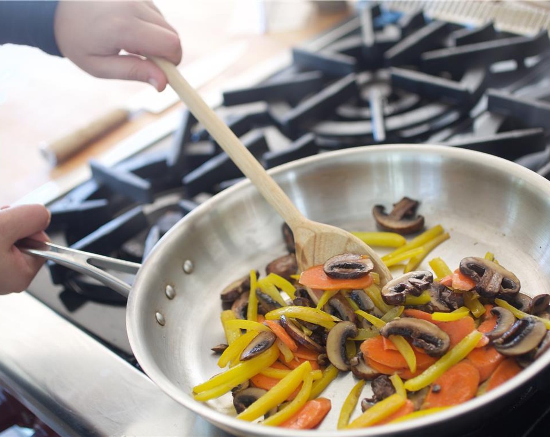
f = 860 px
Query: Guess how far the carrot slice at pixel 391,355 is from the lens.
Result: Maybe 0.543 meters.
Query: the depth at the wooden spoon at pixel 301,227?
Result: Roughly 0.617 meters.
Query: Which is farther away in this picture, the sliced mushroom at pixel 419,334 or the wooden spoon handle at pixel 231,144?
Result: The wooden spoon handle lies farther out.
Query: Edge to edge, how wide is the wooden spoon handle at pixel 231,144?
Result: Probably around 0.014 meters.
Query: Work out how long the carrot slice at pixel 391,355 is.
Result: I'd guess 0.047 meters.
